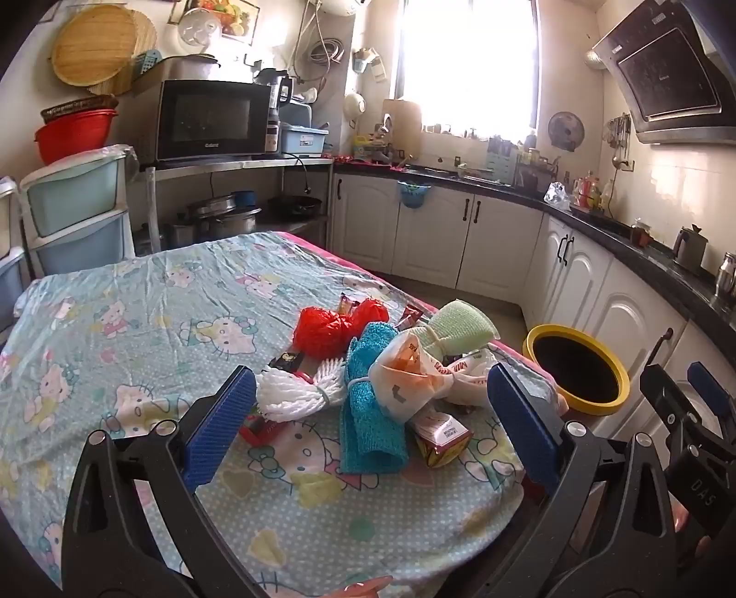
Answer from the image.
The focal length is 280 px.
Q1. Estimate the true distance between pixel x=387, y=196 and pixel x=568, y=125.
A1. 1501 millimetres.

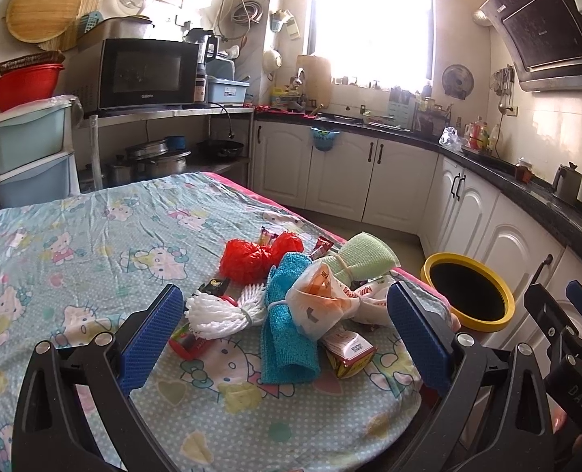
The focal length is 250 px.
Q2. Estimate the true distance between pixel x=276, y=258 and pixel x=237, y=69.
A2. 1940 millimetres.

